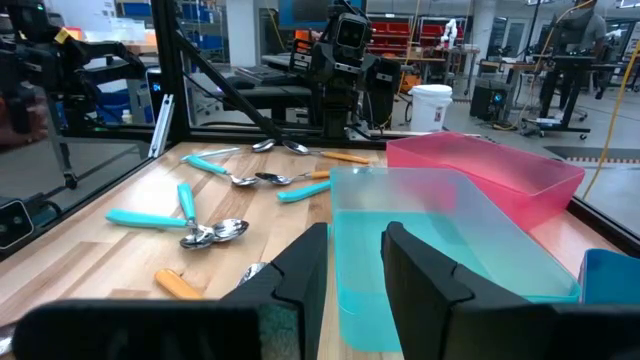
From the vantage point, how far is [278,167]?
602 millimetres

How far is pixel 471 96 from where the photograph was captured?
493.4 cm

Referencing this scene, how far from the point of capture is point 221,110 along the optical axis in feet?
2.912

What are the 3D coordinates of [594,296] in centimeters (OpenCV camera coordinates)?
(24.9, 10.5, 29.6)

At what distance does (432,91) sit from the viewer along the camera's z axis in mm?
3534

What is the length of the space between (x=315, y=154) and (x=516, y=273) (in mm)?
438

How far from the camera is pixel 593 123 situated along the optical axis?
401.5 centimetres

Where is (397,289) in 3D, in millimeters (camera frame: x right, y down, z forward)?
(20, 29, 87)

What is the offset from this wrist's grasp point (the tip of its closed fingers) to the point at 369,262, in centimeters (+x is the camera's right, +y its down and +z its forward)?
(3.9, 7.0, 24.9)

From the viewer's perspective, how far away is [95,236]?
388 mm

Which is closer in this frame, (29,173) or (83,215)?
(83,215)

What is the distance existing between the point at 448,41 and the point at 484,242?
5.098 m

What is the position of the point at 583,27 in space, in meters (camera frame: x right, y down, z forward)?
(2.902, -1.735, 3.596)

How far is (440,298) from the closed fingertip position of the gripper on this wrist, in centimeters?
4.9

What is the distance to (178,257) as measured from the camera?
1.172 ft

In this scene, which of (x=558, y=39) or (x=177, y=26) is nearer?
(x=177, y=26)

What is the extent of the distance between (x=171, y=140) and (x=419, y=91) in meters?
3.281

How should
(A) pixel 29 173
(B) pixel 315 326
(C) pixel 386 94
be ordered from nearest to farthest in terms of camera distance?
(B) pixel 315 326, (C) pixel 386 94, (A) pixel 29 173

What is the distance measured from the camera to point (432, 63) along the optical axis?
4.835m

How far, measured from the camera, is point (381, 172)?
18.75 inches

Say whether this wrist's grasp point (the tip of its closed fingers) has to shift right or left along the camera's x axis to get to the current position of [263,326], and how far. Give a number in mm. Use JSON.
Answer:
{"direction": "left", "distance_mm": 18}

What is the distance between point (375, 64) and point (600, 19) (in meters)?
4.433

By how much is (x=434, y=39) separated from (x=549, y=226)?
4.998 m

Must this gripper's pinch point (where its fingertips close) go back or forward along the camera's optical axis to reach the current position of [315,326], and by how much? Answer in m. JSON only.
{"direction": "back", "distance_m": 0.028}

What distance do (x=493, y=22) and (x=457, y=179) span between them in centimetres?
530.1

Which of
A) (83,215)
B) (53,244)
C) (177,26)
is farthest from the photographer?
(177,26)
